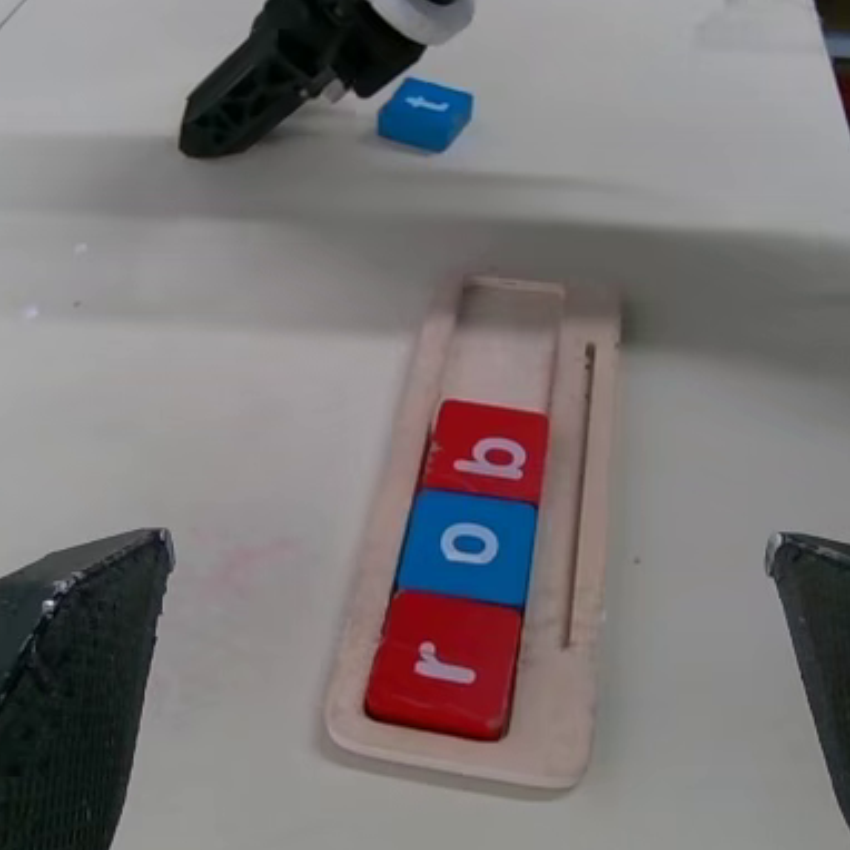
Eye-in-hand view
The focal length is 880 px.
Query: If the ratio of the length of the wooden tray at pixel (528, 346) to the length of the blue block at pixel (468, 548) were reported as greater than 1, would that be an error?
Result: no
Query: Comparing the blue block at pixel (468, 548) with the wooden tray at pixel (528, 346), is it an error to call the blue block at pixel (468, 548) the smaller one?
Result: no
